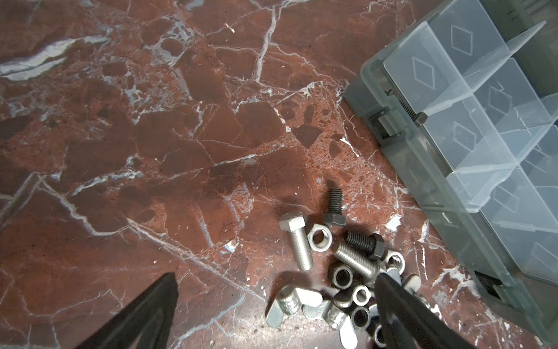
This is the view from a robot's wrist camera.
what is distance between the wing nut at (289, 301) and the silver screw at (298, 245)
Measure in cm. about 4.6 centimeters
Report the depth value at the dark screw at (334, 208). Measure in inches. about 7.5 inches
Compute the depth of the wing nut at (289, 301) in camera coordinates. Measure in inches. about 6.8 inches
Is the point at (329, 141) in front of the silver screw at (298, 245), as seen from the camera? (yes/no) no
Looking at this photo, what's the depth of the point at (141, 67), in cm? about 18.3 centimeters
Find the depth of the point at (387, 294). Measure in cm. about 8.5 centimeters
